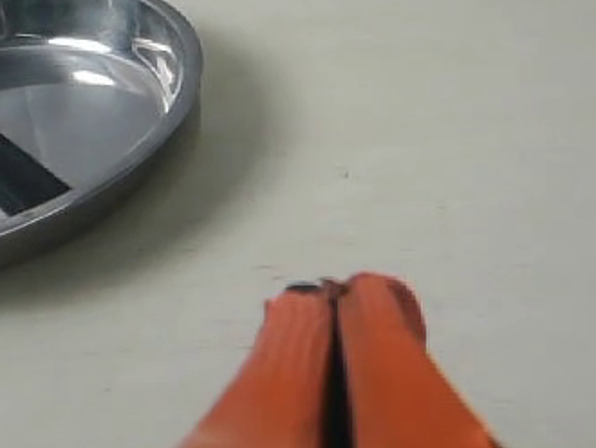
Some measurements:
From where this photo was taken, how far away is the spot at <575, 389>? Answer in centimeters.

Roughly 32.1 cm.

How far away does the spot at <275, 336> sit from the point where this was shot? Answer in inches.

Roughly 4.0 in.

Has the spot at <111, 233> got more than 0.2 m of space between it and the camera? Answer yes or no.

Yes.

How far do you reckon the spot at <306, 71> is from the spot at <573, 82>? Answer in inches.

Roughly 5.7 in.

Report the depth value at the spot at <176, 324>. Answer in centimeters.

Roughly 36.0 cm.

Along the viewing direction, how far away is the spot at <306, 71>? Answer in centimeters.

Roughly 48.8 cm.

